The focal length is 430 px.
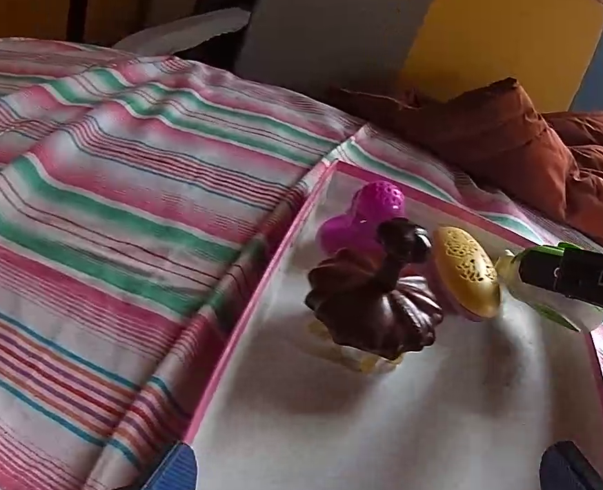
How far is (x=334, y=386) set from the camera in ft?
0.596

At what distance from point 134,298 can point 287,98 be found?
1.028 ft

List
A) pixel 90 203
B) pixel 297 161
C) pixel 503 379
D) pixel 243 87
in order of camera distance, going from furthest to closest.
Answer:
pixel 243 87 → pixel 297 161 → pixel 90 203 → pixel 503 379

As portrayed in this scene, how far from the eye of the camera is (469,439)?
0.562 ft

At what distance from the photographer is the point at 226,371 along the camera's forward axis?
0.565 feet

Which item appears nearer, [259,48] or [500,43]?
[500,43]

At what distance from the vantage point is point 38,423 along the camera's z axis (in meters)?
0.139

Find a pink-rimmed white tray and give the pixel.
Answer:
(247, 335)

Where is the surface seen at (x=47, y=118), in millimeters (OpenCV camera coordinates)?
(-231, -122, 322)

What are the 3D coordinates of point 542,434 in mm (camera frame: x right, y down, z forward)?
(126, 97, 180)

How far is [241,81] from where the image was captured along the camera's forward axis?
46.4 centimetres

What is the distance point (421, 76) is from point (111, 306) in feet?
2.800

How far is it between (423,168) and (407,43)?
59.7cm

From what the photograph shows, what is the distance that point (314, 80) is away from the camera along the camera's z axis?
3.058 feet

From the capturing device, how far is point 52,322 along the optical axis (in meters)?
0.180

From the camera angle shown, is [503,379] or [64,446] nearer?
[64,446]

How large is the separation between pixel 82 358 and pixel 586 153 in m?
0.610

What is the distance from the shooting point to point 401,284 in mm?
187
